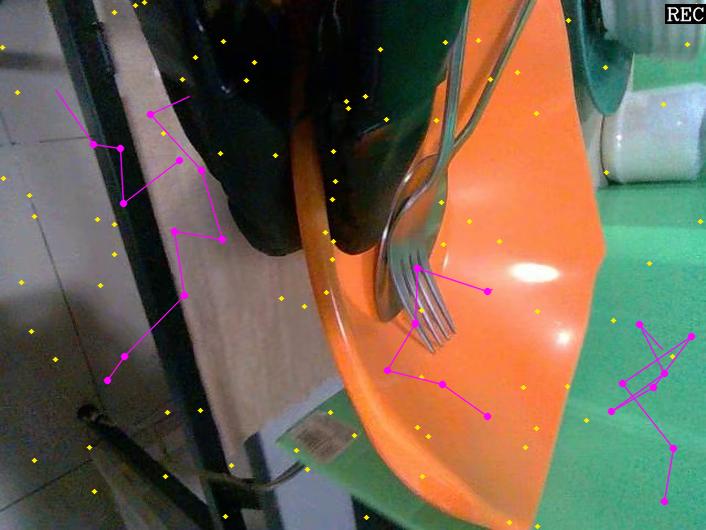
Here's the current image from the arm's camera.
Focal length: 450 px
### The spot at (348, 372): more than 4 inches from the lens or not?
no

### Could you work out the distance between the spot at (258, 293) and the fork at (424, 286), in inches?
approx. 2.6 inches

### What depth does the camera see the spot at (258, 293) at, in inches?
approx. 7.2 inches

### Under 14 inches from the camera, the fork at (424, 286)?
yes

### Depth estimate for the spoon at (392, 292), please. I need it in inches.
approx. 6.0 inches

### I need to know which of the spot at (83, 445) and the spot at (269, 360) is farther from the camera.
the spot at (83, 445)

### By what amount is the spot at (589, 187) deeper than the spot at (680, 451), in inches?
approx. 1.7 inches

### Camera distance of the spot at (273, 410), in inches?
approx. 7.8 inches

